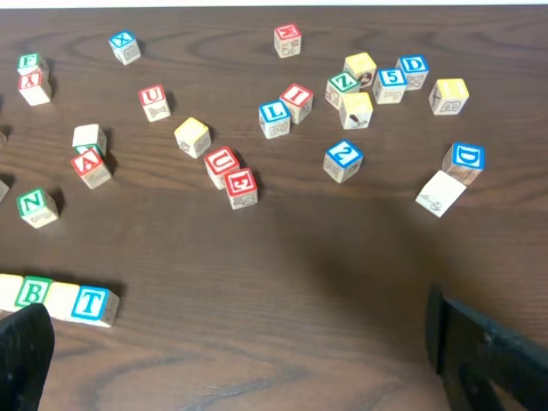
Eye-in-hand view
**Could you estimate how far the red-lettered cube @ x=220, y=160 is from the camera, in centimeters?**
41.3cm

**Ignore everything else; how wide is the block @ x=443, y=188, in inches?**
1.2in

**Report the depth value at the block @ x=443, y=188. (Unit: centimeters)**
37.3cm

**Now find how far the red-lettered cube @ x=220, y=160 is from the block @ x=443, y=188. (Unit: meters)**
0.233m

